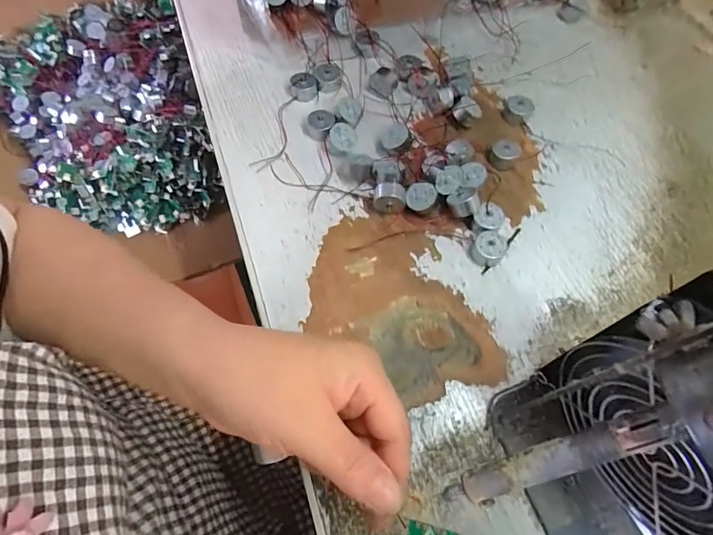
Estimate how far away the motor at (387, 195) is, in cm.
32.6
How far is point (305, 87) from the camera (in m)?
0.376
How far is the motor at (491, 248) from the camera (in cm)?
31.3
